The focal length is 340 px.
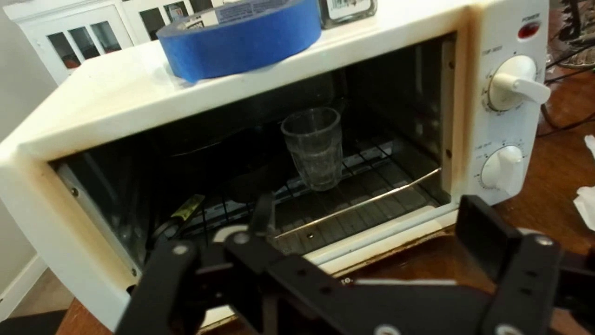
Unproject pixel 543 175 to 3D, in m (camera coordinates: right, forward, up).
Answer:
(0.256, 0.359, -0.007)

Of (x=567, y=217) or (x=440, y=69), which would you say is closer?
(x=440, y=69)

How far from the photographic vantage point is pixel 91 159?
23.7 cm

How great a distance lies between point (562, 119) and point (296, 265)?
0.49m

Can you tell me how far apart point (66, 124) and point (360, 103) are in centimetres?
32.1

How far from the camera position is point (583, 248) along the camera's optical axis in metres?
0.28

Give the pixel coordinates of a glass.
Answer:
(313, 149)

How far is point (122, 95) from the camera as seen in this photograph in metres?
0.21

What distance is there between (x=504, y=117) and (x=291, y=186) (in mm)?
207

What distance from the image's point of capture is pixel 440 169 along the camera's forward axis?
0.29 meters

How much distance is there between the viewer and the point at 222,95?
0.20m

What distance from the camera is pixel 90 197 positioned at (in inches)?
8.60

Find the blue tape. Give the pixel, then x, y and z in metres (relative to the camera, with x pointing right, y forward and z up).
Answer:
[241, 47], at (-0.032, 0.189, 0.067)

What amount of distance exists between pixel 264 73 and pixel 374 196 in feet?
0.65

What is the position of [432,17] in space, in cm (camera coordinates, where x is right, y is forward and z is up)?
(8.3, 21.5, 9.5)

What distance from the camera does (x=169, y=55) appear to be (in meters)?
0.20

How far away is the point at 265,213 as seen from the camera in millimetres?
134

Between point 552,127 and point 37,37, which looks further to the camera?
point 37,37

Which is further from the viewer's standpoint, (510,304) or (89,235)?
(89,235)
